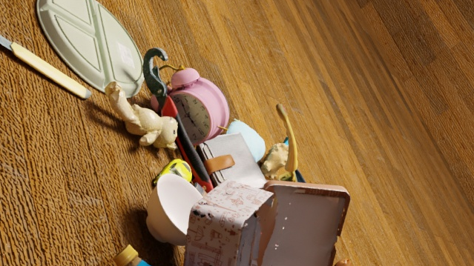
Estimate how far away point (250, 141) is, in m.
1.334
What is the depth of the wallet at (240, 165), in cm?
125.9
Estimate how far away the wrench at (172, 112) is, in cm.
116.6
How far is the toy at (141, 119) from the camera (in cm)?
110.5
